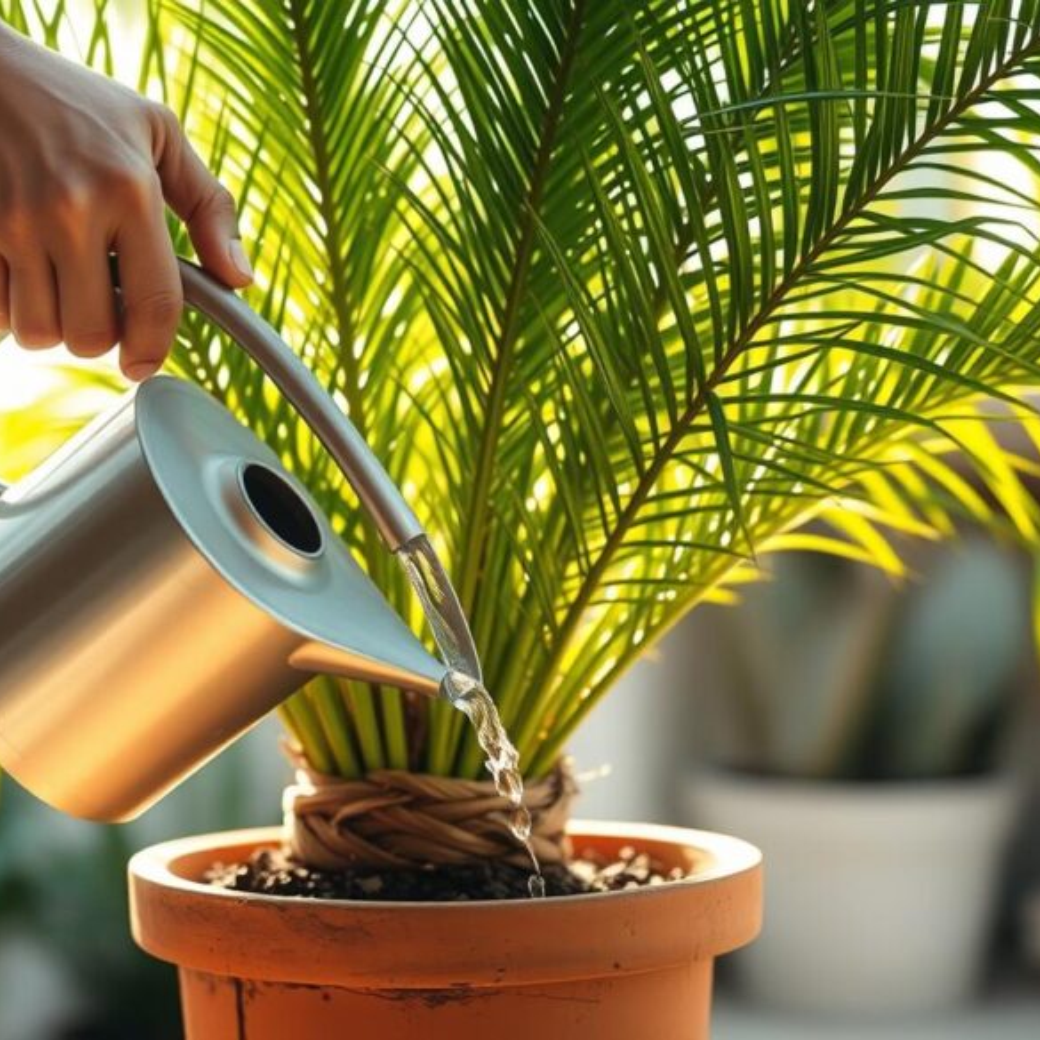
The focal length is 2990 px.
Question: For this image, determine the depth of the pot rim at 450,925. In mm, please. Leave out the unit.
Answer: 1217

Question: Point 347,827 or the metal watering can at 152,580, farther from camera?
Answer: point 347,827

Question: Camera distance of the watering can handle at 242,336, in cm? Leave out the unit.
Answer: 117

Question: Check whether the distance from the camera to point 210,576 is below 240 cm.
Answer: yes

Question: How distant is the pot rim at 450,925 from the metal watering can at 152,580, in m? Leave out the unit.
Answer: 0.20

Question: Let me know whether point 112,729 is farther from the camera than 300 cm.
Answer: no

